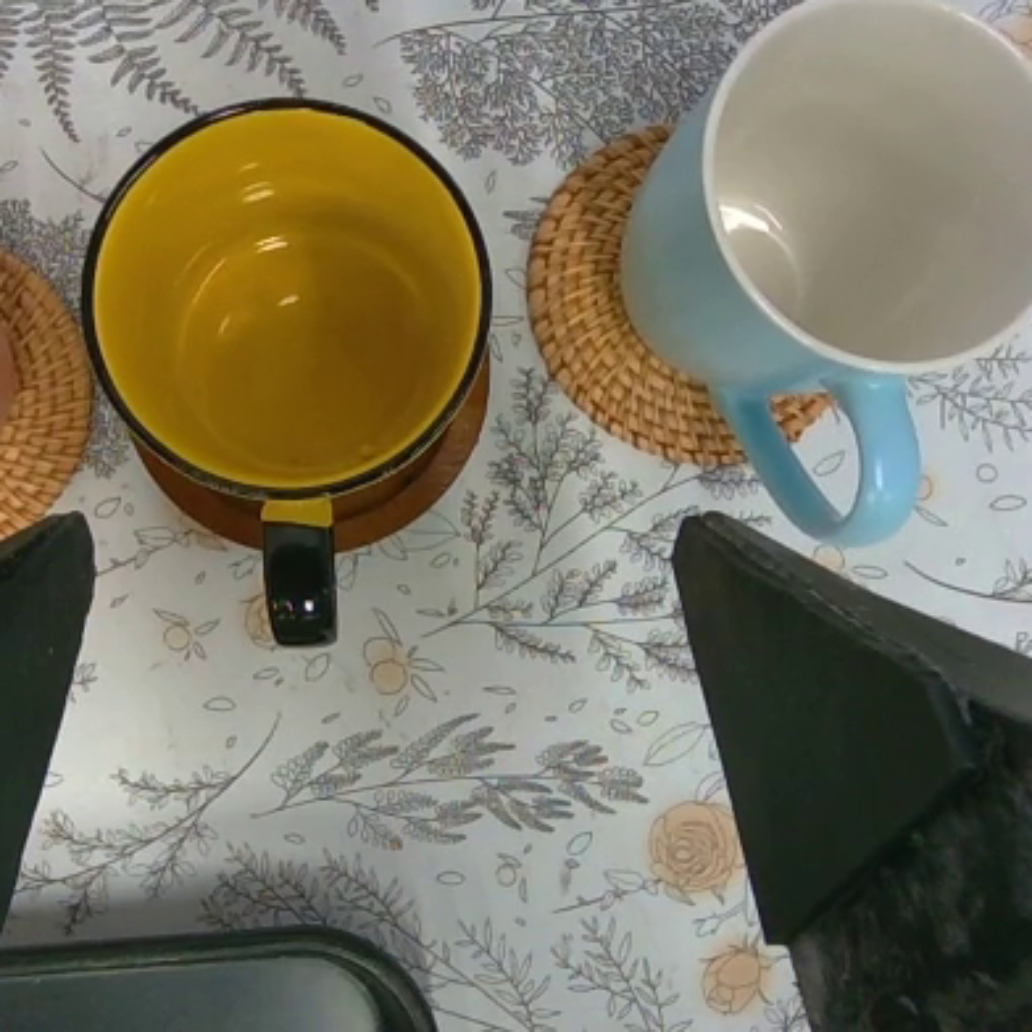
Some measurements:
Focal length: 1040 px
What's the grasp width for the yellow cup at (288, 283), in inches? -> 3.3in
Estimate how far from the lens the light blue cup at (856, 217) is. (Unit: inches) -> 11.0in
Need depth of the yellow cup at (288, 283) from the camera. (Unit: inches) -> 12.1in
